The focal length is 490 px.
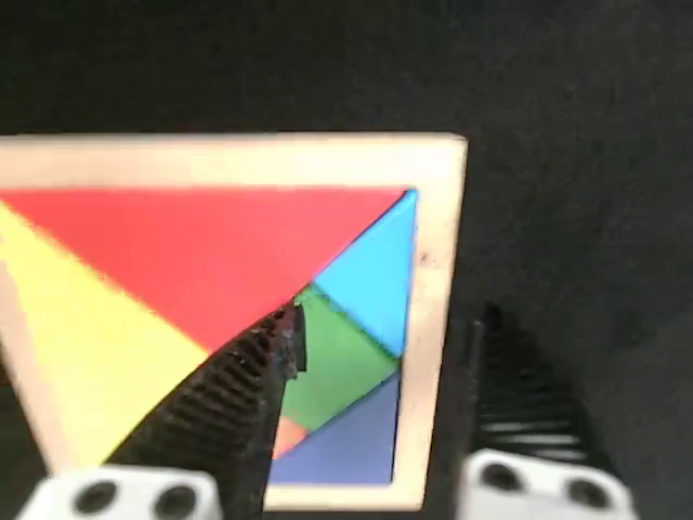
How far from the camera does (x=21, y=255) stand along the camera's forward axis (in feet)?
0.442

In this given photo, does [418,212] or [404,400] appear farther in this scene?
[404,400]

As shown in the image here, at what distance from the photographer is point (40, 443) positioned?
0.168m

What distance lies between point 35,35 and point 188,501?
10.6 cm

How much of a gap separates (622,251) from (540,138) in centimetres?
4.5

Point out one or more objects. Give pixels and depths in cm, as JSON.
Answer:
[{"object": "green square", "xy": [341, 367], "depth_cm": 15.5}, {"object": "square wooden tray", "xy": [433, 324], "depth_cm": 14.9}, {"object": "light blue triangle", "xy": [374, 271], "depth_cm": 14.0}, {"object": "red triangle", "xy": [217, 250], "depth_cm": 13.5}, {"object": "yellow triangle", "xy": [97, 347], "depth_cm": 14.9}]

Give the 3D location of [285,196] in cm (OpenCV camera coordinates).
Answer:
(-1.4, -1.5, 12.8)

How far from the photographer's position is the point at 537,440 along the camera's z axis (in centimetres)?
8.4

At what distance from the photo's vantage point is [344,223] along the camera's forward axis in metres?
0.132

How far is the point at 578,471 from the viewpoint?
0.255ft

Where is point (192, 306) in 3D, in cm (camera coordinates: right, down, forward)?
(-4.3, 1.6, 14.3)

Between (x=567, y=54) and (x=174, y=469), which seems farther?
(x=567, y=54)

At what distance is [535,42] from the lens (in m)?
0.117

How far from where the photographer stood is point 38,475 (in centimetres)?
17.5

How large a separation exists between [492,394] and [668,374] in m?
0.106

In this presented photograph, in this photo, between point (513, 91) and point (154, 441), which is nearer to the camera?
point (154, 441)

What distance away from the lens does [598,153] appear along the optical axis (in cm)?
13.0

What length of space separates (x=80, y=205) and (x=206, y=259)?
0.113ft
